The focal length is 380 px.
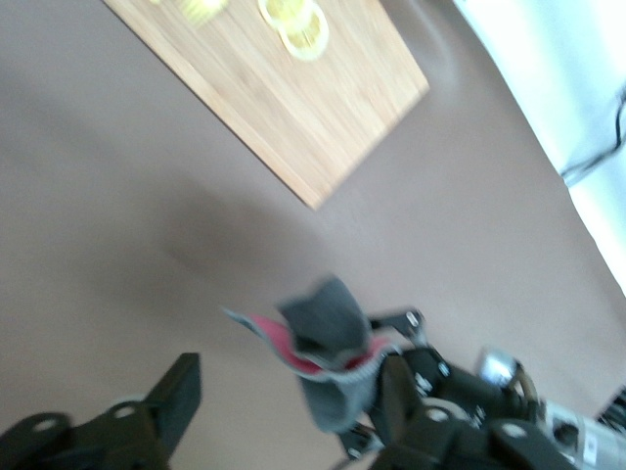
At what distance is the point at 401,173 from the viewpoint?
56.9 centimetres

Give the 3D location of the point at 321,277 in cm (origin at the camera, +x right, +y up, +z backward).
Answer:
(0.8, -5.8, -57.4)

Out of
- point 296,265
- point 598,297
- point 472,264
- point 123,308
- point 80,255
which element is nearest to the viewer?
point 80,255

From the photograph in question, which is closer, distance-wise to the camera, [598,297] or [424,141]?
[424,141]

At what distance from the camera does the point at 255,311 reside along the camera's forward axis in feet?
1.805

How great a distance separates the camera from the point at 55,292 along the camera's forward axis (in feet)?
1.449

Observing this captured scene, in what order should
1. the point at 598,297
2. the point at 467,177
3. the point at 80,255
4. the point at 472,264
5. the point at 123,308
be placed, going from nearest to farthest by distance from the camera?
the point at 80,255 → the point at 123,308 → the point at 467,177 → the point at 472,264 → the point at 598,297

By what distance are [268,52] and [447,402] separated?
0.399 m

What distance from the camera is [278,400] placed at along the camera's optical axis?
61.8cm

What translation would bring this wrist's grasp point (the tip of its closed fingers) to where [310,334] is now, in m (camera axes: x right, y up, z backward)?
(0.007, -0.002, -0.091)

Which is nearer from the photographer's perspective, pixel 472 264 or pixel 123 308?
pixel 123 308

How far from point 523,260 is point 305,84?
555mm

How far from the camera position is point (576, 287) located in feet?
2.751

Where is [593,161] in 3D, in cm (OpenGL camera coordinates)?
(53.0, 14.9, -71.8)

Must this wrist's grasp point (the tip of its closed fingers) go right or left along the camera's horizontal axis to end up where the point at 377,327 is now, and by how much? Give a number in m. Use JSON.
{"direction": "right", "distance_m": 0.058}

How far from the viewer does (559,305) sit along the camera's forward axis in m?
0.836

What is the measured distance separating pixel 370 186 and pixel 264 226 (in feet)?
0.543

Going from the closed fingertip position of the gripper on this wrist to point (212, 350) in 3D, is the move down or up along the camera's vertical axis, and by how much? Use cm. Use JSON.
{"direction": "down", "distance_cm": 9.7}

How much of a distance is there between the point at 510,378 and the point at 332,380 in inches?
6.11

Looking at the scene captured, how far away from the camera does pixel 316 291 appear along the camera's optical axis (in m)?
0.266

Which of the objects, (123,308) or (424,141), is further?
(424,141)

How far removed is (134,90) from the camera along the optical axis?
1.342ft

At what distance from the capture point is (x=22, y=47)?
1.192 ft

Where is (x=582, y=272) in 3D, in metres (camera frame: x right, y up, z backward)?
(0.588, -0.074, -0.829)

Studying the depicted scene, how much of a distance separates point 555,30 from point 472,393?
1.963 ft

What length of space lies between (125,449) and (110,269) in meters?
0.424

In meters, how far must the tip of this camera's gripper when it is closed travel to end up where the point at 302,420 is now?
0.549
